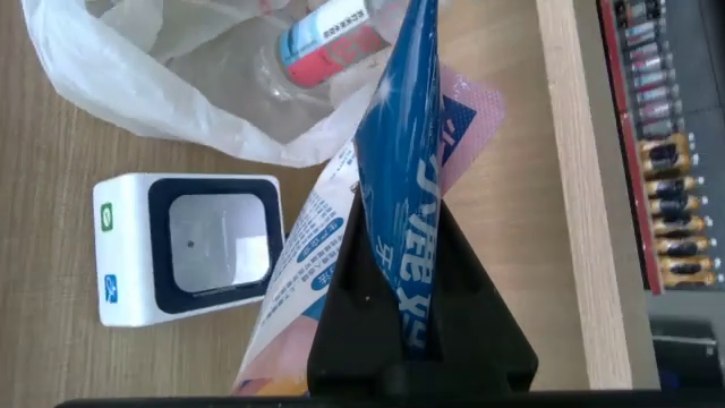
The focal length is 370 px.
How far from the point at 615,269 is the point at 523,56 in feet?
0.772

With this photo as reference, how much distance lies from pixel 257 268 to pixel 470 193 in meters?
0.247

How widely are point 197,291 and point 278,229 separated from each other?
7.8 cm

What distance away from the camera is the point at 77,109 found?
0.799 feet

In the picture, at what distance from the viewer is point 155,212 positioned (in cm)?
23.9

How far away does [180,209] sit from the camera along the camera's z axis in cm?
26.3

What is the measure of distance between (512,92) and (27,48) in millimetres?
399

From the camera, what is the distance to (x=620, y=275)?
0.259 metres

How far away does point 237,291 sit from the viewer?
0.947 ft

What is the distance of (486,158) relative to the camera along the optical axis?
1.337 ft

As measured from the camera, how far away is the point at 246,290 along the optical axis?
0.965 ft

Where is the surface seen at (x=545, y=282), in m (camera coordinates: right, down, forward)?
(0.181, 0.079, 0.362)

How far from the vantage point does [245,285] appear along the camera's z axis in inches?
11.59

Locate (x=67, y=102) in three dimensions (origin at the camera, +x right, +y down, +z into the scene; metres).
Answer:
(-0.190, -0.065, 0.239)

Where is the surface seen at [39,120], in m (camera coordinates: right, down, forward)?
(-0.197, -0.050, 0.226)

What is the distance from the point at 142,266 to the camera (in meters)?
0.230

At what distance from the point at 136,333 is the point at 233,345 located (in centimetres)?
7.3

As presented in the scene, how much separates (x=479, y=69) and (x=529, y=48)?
53 mm
